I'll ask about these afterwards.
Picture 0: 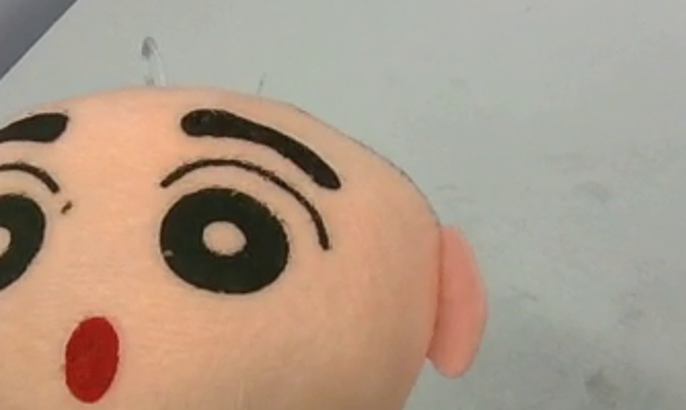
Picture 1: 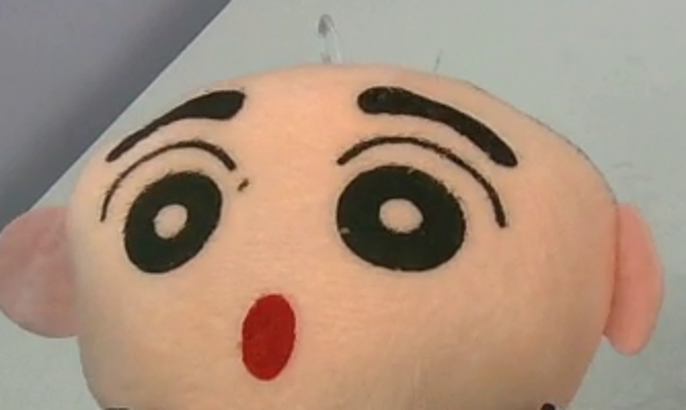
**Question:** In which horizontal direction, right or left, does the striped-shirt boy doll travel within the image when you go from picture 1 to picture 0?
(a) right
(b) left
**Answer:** (b)

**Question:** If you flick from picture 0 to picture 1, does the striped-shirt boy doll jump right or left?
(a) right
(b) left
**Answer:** (a)

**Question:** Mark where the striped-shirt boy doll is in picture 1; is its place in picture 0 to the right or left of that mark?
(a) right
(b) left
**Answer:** (b)

